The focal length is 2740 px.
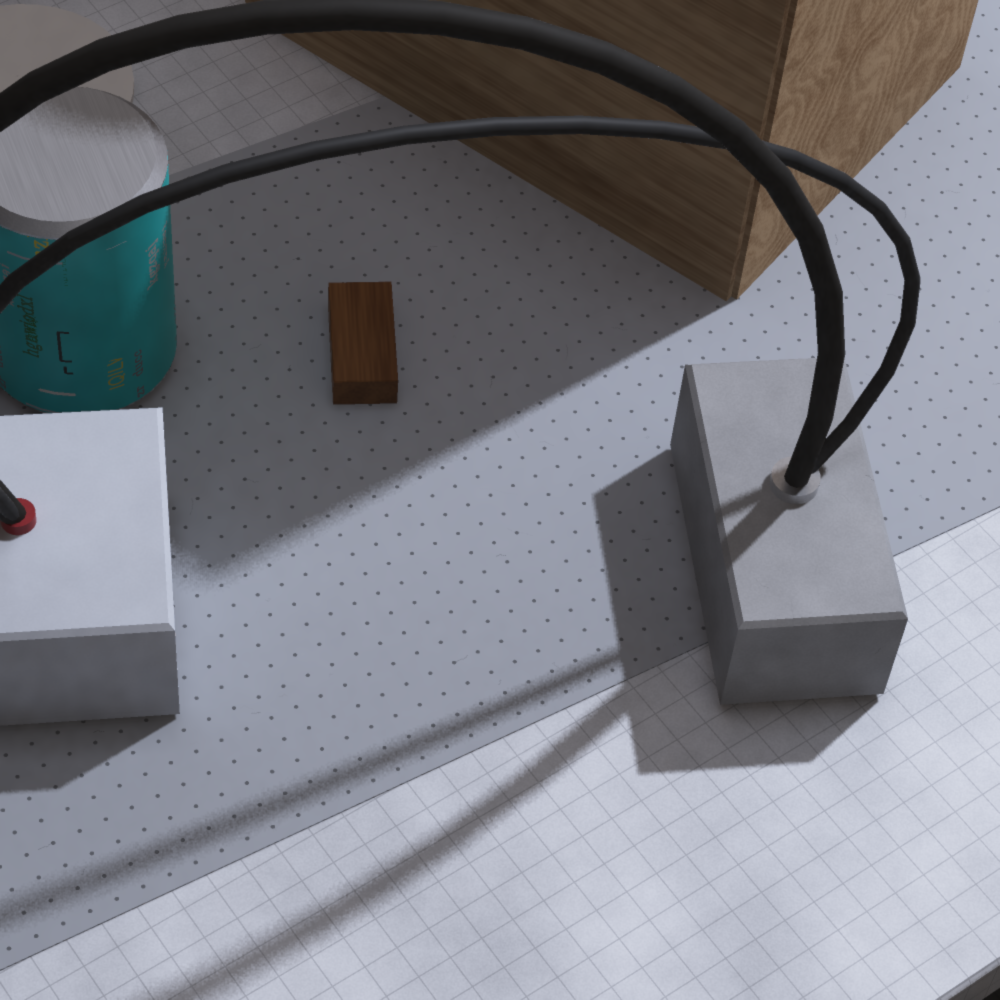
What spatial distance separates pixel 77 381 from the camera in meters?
1.020

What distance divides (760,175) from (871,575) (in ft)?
0.681

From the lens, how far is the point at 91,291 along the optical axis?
98.1cm

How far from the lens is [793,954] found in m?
0.928

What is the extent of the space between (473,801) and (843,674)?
140 millimetres

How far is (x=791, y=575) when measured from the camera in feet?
3.134

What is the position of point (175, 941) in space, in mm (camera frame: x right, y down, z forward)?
(-109, 148, 916)

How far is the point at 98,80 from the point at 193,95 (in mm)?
40

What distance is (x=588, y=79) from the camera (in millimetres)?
1063

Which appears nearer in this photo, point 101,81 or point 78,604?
point 78,604

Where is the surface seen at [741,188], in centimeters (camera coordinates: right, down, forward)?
(9.2, -11.9, 104.7)

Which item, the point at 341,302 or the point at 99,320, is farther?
the point at 341,302

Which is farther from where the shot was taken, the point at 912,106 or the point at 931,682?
the point at 912,106

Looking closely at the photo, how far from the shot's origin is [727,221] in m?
1.065

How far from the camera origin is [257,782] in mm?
953

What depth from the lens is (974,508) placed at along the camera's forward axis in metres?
1.044

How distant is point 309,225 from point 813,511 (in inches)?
10.21

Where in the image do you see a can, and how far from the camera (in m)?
(106, 286), 0.982 m
